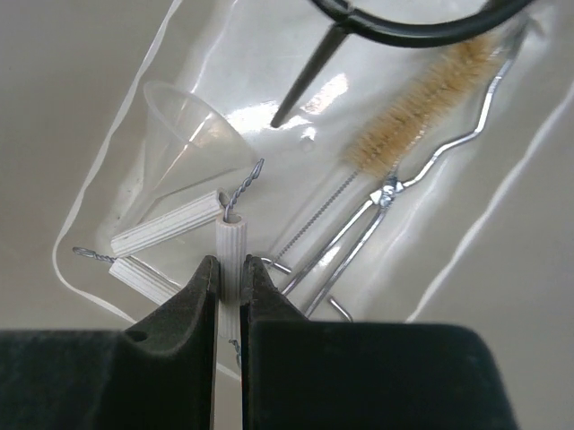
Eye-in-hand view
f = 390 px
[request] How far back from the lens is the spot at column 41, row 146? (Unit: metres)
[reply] 0.135 m
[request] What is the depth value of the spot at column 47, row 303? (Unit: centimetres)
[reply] 17.7 cm
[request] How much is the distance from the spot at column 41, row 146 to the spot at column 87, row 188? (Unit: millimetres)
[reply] 55 mm
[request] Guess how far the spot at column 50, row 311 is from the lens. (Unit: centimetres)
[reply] 17.5 cm
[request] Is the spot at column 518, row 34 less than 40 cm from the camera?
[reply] yes
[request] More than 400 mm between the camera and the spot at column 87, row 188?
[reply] no
